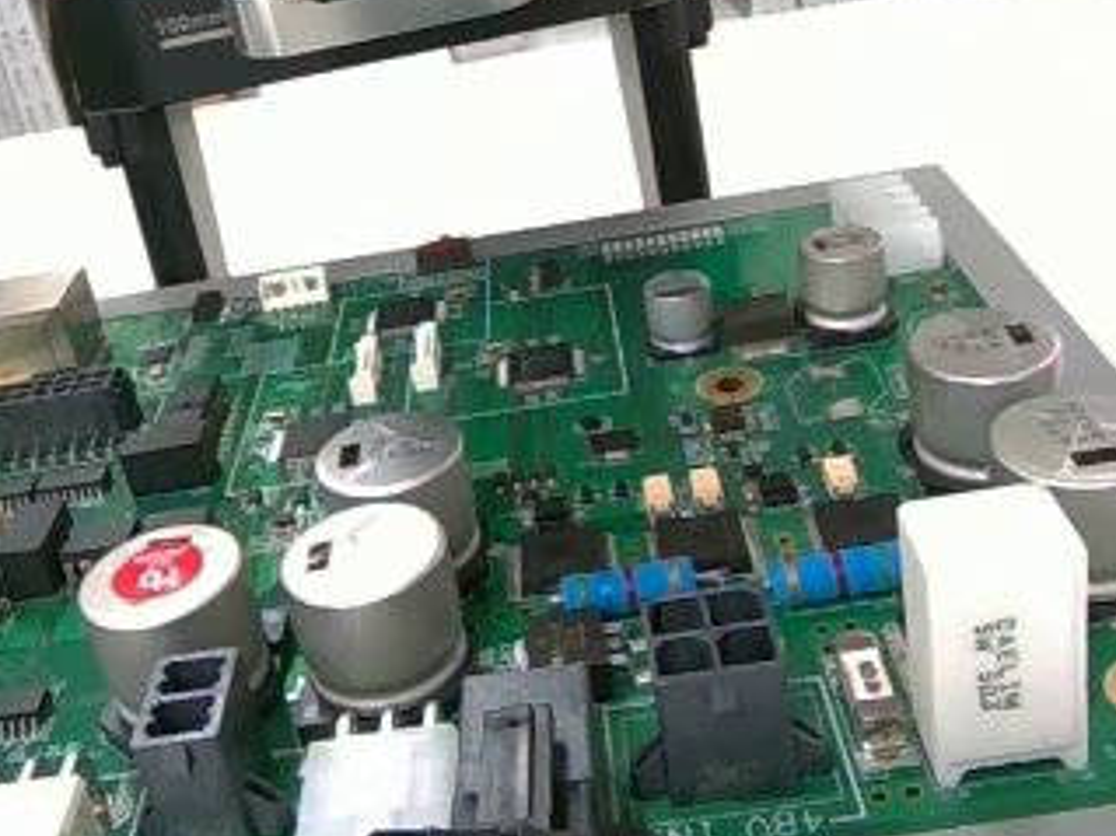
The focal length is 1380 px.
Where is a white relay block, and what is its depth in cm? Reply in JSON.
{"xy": [995, 610], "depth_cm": 11.9}
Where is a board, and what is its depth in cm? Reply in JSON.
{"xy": [799, 407], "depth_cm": 18.8}
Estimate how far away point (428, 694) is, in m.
0.146
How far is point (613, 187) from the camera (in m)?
0.645
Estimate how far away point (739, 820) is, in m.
0.127
